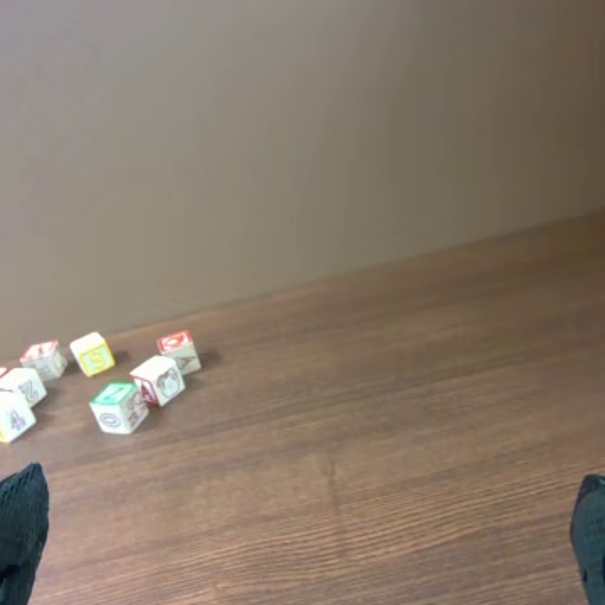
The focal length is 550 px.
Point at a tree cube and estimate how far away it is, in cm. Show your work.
Location: (120, 410)
Edges: (109, 383), (129, 433)
Span in the image = √((129 − 109)² + (433 − 383)²) = 54 px
Real span ≈ 4.4 cm
Distance = focal length × real span / span in the image = 550 × 4.4 / 54 = 44.8 cm
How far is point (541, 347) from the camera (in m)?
0.435
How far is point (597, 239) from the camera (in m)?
0.589
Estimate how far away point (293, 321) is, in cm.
55.6
